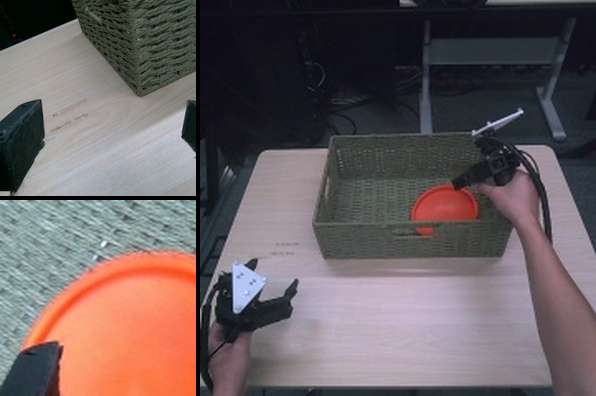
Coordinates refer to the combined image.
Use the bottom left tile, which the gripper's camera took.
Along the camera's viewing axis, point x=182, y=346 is 20.8 centimeters out.
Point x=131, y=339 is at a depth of 21.8 centimeters.
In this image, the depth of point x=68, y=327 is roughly 23.0 centimeters.
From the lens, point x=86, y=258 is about 26.5 centimeters away.
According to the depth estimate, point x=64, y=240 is 27.5 centimeters from the camera.
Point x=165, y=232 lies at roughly 25.7 centimeters from the camera.
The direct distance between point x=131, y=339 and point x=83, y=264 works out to 7.0 centimeters.
